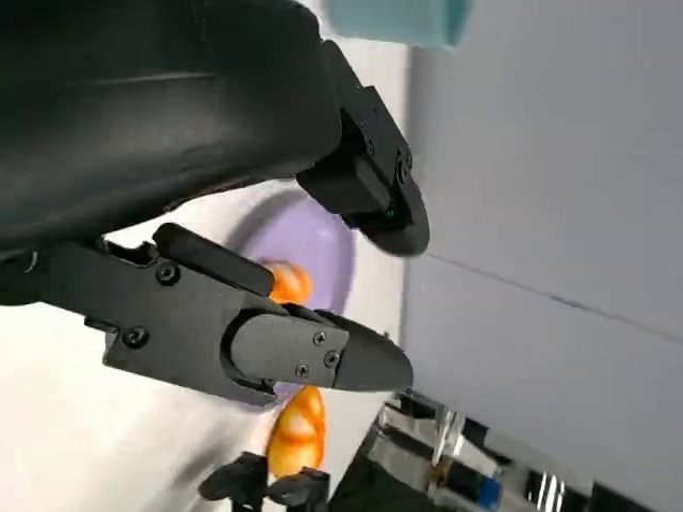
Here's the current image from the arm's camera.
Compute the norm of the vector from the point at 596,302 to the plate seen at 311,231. Approximately 0.400 metres.
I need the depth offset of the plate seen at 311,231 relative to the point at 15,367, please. Approximately 0.194 metres.
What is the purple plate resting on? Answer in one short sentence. The purple plate is resting on a white surface.
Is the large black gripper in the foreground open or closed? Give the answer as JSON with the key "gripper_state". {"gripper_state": "open"}
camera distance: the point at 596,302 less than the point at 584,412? Yep.
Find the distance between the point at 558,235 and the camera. Approximately 0.526 metres.
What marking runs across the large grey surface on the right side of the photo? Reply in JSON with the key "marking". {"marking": "a thin dark line"}
